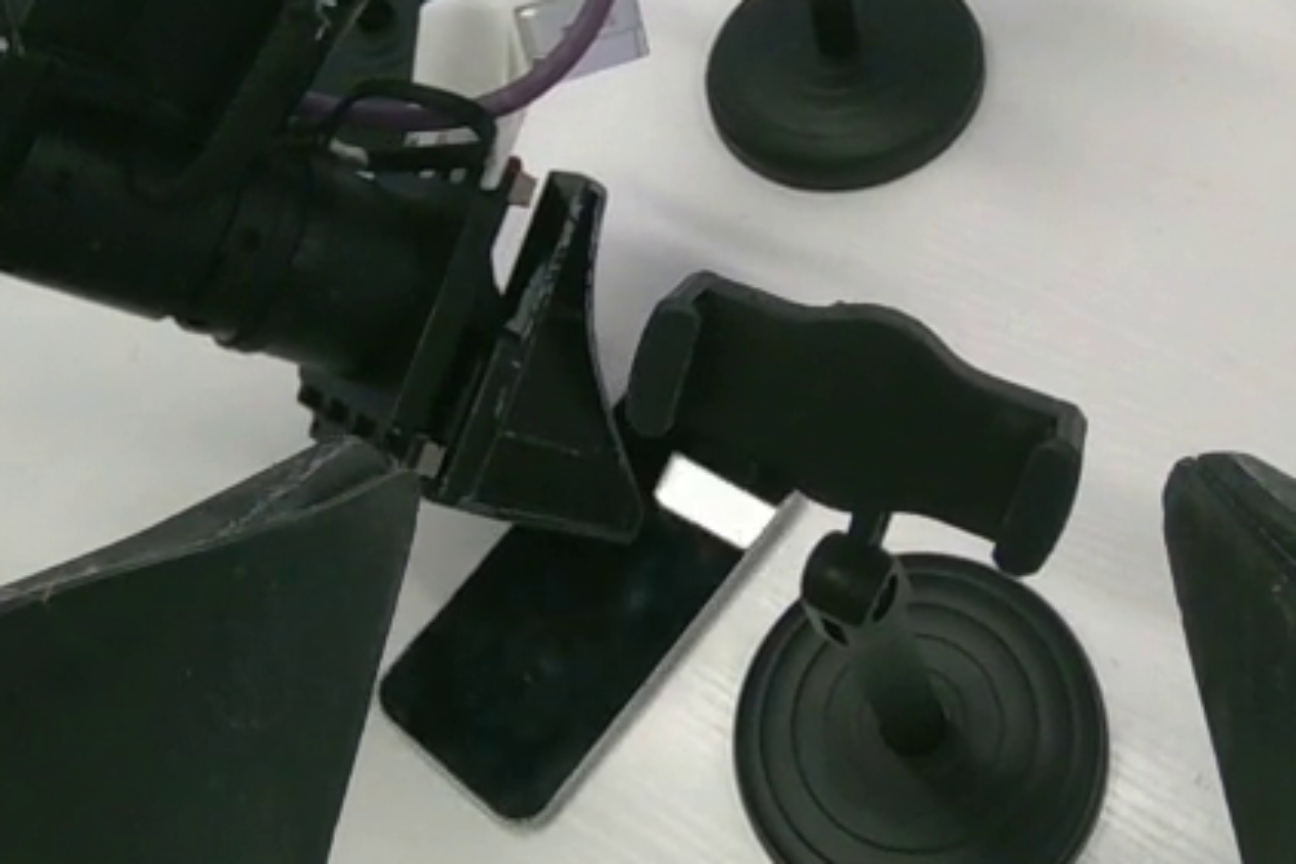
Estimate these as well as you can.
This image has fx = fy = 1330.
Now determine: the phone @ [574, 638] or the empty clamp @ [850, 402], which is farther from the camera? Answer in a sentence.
Of the pair the phone @ [574, 638] and the empty clamp @ [850, 402], the one farther out is the phone.

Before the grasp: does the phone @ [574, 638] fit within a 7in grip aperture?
Yes

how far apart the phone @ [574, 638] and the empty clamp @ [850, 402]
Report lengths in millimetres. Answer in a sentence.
Measured point to point, the phone @ [574, 638] and the empty clamp @ [850, 402] are 234mm apart.

